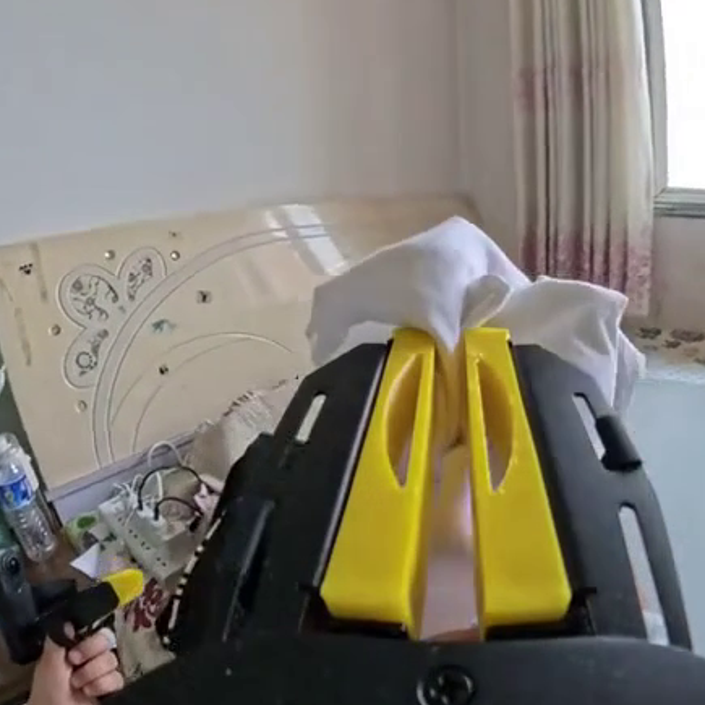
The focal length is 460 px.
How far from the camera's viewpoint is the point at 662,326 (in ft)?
6.55

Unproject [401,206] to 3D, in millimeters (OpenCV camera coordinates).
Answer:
(222, -710, 2167)

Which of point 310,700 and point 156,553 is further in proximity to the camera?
point 156,553

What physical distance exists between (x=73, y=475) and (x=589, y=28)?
8.925 feet

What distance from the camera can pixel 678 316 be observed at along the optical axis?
6.274 ft

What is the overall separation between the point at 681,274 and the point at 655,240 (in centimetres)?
21.5

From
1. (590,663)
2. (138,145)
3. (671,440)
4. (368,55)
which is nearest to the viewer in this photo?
(590,663)

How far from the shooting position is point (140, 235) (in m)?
1.36

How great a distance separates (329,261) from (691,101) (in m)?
2.09

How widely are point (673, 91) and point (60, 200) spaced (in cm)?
279.8

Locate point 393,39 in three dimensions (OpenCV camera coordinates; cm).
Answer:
(14.0, -156.9, 200.3)

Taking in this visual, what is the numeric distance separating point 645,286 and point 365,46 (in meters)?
1.76

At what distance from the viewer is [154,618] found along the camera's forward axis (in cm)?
81.7

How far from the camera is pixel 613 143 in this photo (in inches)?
69.28

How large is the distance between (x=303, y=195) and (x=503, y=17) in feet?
5.08

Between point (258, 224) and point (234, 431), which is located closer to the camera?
point (234, 431)

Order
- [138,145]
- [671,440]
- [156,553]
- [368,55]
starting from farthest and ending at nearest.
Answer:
[368,55]
[138,145]
[671,440]
[156,553]

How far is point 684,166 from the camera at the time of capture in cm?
190.3

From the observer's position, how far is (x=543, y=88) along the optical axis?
1.94m

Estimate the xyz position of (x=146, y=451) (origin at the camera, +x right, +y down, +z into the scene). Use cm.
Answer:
(-64.4, 30.0, 135.9)

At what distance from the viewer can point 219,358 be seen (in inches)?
60.00

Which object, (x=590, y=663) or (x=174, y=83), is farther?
(x=174, y=83)

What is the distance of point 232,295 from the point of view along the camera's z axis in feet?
5.13
